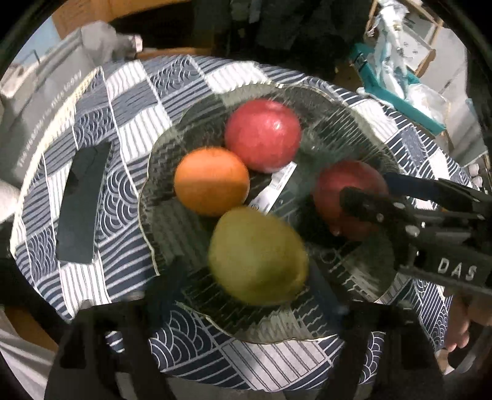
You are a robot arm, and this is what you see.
What's the length of the vector from the red apple near column 263, row 135 to the blurred yellow-green pear near column 258, row 255? Tell me briefly.
That's roughly 9.9 cm.
How far should the jaws open to grab the orange near column 212, row 181? Tell me briefly.
About 6.2 cm across.
Could you figure out which of the blurred yellow-green pear near column 258, row 255 and the orange near column 212, row 181 is farther away? Tell me briefly.
The orange is deeper.
